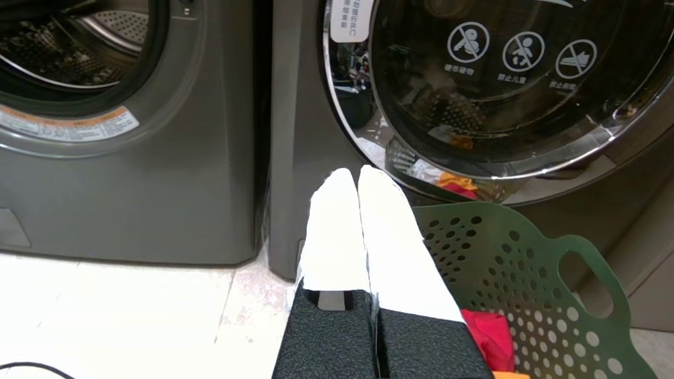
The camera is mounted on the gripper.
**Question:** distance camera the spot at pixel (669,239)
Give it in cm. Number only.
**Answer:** 76.3

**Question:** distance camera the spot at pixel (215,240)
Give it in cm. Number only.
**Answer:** 83.6

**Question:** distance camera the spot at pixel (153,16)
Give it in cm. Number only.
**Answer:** 58.6

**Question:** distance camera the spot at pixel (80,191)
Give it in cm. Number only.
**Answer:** 73.5

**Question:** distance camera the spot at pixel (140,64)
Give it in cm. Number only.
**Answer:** 62.9

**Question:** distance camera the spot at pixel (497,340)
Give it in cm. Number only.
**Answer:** 68.5

